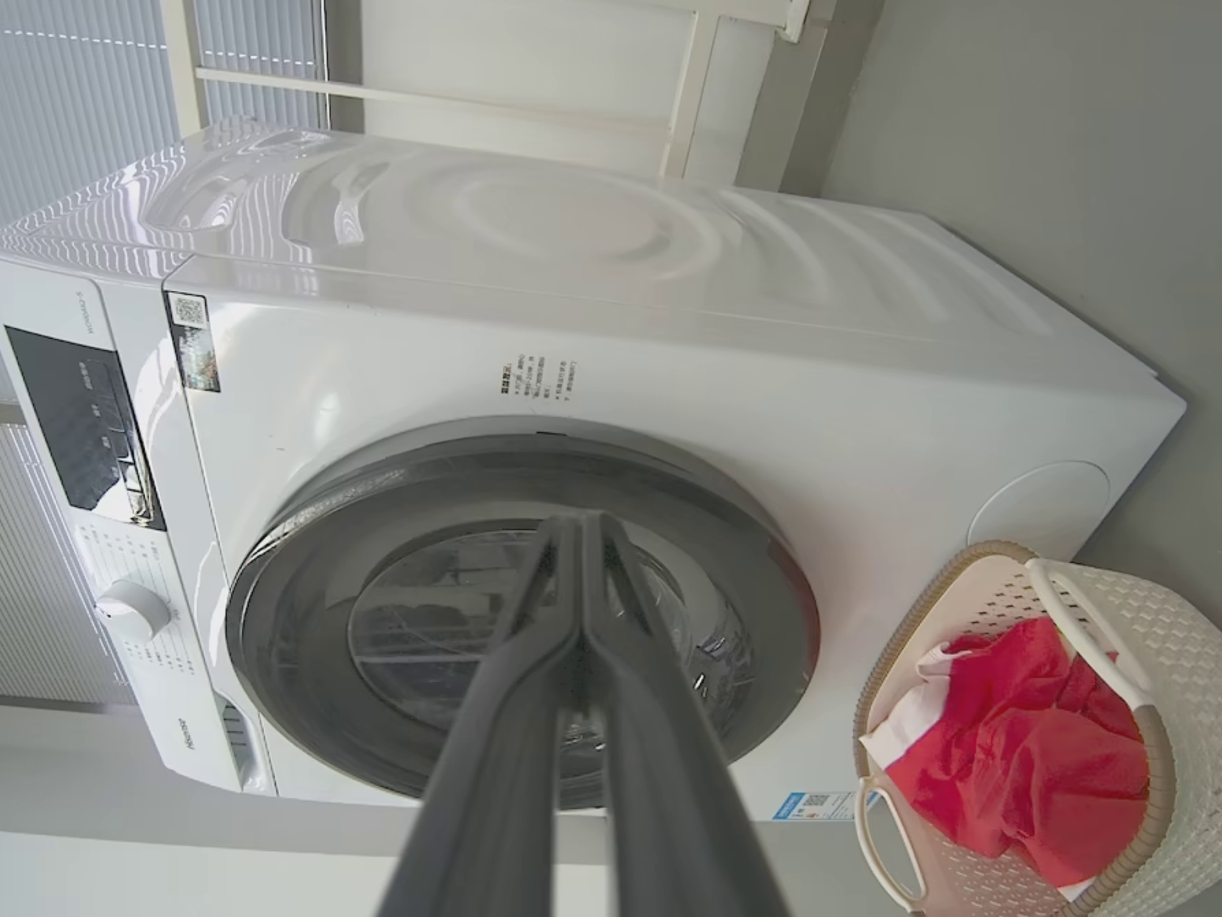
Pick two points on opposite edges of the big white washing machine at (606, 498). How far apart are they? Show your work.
True span ≈ 77.9 cm
Opposite edges: (34, 433), (1070, 552)
Span in pixels = √((1070 − 34)² + (552 − 433)²) = 1043 px
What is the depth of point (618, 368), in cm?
43.1
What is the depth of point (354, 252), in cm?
47.8
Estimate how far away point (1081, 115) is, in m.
0.59
